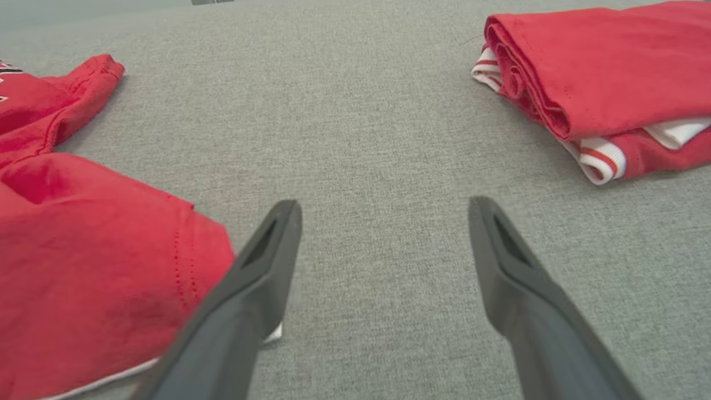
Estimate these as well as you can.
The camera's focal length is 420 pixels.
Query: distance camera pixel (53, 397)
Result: ~16.5 cm
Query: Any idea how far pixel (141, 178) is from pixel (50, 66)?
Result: ~19.0 cm
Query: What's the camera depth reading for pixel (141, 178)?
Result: ~23.5 cm
